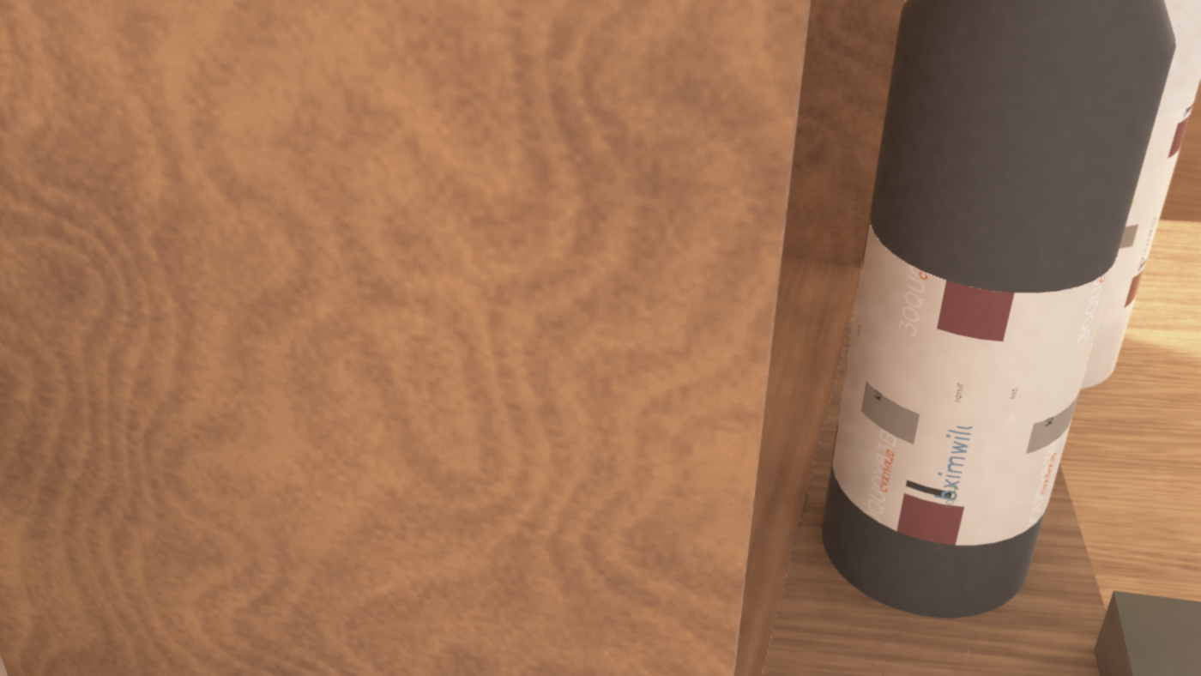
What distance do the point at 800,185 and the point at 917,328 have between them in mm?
276

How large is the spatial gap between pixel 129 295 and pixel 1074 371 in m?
0.323

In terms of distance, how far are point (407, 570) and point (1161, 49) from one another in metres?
0.280

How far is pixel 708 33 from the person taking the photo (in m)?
0.257

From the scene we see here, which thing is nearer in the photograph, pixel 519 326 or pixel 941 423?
pixel 519 326

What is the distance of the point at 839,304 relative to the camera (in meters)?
0.707

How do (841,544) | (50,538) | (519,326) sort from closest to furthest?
(519,326), (50,538), (841,544)

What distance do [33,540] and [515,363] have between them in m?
0.195

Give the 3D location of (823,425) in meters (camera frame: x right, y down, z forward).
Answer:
(0.106, 0.042, 0.619)

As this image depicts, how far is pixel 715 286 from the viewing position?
28.8cm

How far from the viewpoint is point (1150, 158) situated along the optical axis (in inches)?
23.03

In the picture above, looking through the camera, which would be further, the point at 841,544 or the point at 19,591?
the point at 841,544

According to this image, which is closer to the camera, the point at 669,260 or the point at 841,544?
the point at 669,260

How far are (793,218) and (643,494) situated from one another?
1.419ft

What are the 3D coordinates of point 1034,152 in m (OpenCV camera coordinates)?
(0.137, -0.058, 0.409)

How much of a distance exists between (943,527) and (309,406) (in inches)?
10.42

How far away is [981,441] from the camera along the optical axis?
0.473 meters

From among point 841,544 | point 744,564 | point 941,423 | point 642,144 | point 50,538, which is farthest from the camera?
point 841,544

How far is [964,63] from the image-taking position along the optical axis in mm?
405

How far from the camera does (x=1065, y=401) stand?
1.565 ft

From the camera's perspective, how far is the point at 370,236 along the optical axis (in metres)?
0.308

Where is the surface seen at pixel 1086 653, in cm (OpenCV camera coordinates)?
(19.1, 12.4, 51.0)

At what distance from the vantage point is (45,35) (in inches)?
11.97
